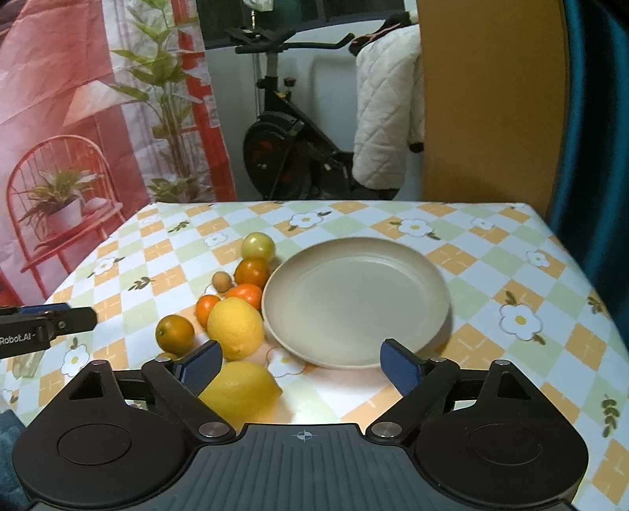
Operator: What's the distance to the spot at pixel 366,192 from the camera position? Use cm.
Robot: Roughly 110.1 centimetres from the viewpoint.
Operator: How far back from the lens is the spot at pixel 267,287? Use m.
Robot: Roughly 0.318 metres from the viewpoint.
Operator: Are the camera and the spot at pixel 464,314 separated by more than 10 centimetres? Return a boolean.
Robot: True
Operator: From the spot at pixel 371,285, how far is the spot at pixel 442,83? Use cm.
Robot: Straight line: 45.9 centimetres.
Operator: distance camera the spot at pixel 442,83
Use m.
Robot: Estimated at 0.444 metres.
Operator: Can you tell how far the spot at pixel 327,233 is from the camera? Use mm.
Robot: Depth: 440 millimetres.
